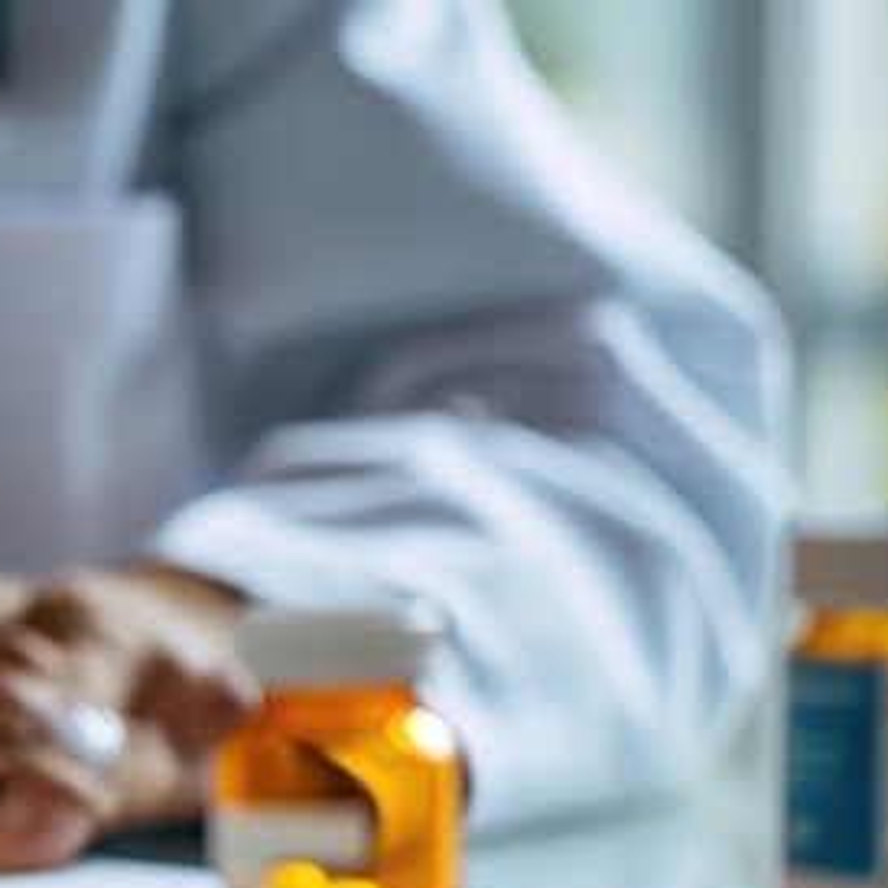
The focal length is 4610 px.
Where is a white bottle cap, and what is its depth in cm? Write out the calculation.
Location: (339, 642)
Edge pixels: (239, 648), (444, 635)
Size in pixels = √((444 - 239)² + (648 - 635)²) = 205 px
True size ≈ 2.9 cm
Distance = focal length · true size / size in pixels = 4610 · 2.9 / 205 = 65.2 cm
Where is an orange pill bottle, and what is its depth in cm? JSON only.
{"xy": [339, 870], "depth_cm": 65.1}
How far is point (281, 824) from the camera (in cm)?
64.9
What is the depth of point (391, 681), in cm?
64.9
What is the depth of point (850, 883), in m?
0.64
